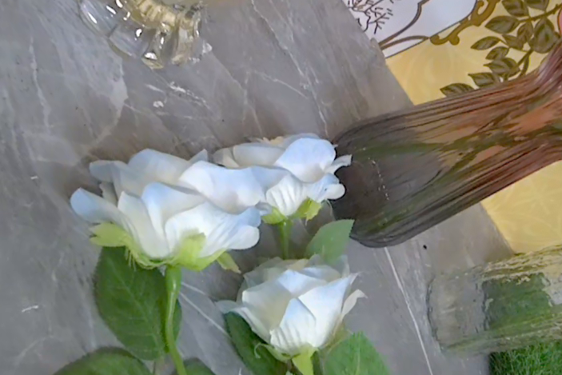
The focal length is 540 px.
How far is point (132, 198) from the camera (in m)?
0.25
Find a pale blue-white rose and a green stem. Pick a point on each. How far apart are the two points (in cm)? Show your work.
Pale blue-white rose: at (306, 161), depth ≈ 32.6 cm
Green stem: at (173, 271), depth ≈ 27.6 cm
Difference across the image ≈ 8.5 cm
Depth difference = 32.6 - 27.6 = 5.0 cm
Distance = √(difference across the image² + depth difference²) = √(8.5² + 5.0²) = 9.9 cm
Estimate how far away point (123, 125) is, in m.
0.31
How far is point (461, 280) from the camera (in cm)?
52.2
